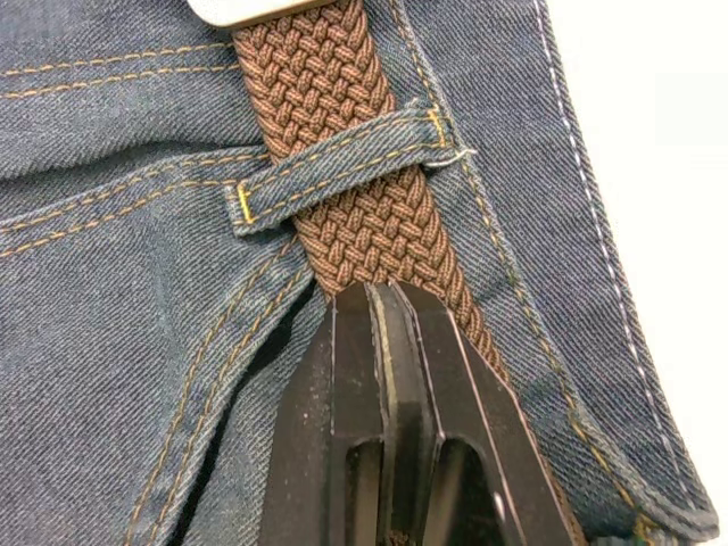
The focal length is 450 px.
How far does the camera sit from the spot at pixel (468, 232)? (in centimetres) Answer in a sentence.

The camera is separated from the spot at pixel (468, 232) by 9.6 centimetres.

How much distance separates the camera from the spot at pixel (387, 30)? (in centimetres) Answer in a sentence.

From where the picture was taken, the spot at pixel (387, 30) is about 10.5 centimetres away.

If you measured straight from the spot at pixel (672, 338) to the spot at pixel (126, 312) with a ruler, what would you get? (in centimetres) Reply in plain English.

Straight-line distance, the spot at pixel (672, 338) to the spot at pixel (126, 312): 12.0 centimetres.

